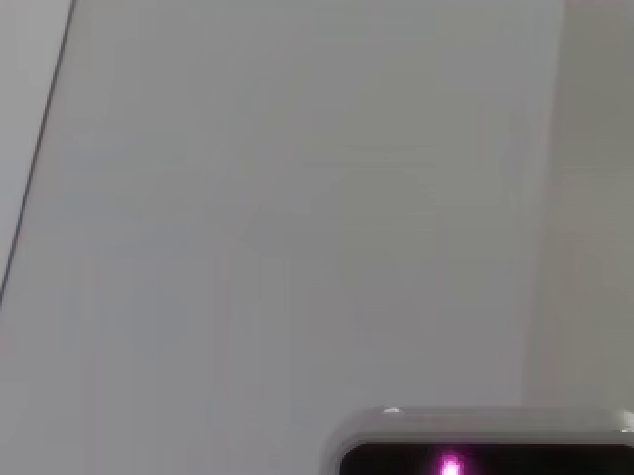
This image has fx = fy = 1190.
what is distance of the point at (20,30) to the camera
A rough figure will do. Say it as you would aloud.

Ninety centimetres.

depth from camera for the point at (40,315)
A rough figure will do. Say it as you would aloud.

Ninety centimetres.

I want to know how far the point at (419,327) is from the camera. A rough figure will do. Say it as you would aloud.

Ninety centimetres.

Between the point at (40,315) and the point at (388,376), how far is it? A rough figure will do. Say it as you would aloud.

Twenty-six centimetres.

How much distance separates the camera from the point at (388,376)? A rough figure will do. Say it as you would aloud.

Eighty-nine centimetres.

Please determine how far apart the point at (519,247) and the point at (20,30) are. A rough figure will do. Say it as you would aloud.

Forty-one centimetres.

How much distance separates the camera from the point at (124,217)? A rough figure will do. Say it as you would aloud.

Ninety-two centimetres.

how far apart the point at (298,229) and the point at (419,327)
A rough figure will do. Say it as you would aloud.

Twelve centimetres.

